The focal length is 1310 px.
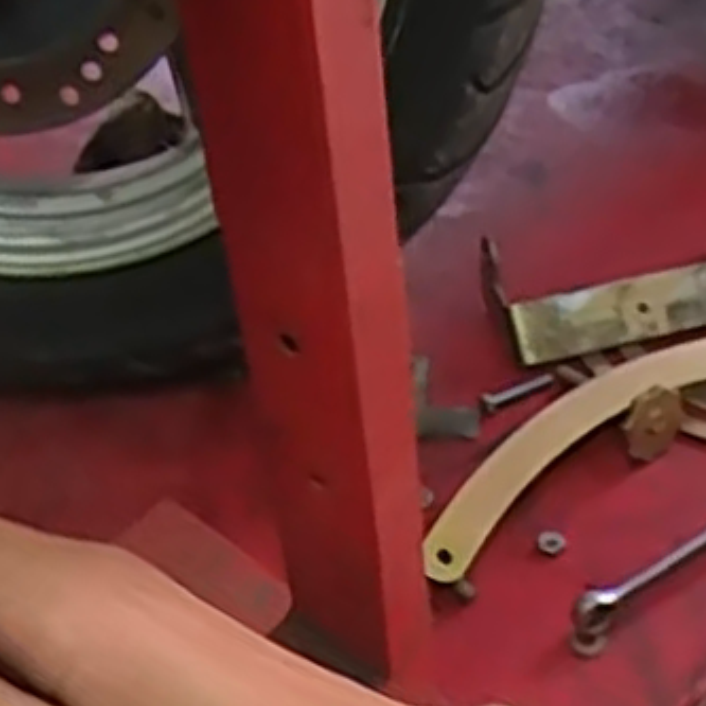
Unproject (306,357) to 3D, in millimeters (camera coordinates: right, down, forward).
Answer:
(-11, 1, 308)

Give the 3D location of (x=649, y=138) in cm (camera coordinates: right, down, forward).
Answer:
(17.4, -12.5, 75.9)

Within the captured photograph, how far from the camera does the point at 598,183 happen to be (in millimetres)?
735

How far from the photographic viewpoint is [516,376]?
61.4 centimetres

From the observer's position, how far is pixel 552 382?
61.1 centimetres

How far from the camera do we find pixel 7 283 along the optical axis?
0.58 meters

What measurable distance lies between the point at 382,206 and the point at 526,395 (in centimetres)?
34.3

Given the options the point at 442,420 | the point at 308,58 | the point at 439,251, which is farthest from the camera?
the point at 439,251

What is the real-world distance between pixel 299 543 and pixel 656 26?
58.6cm

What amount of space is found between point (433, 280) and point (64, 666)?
44.3 centimetres

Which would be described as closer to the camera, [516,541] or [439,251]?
[516,541]

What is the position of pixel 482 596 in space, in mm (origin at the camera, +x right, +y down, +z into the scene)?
(52, 97, 532)

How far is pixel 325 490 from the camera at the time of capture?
34.0 cm

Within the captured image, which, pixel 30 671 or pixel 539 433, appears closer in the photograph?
pixel 30 671

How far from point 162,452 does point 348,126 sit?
37.3 centimetres

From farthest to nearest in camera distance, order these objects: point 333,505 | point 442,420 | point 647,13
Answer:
1. point 647,13
2. point 442,420
3. point 333,505

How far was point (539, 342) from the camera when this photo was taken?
618 millimetres

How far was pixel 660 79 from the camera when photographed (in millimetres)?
799

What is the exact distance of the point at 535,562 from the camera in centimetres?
54.3

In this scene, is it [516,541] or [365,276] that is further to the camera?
[516,541]

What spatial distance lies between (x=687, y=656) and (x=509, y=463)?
10.8 cm

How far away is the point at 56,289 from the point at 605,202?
310 mm

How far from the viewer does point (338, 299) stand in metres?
0.29
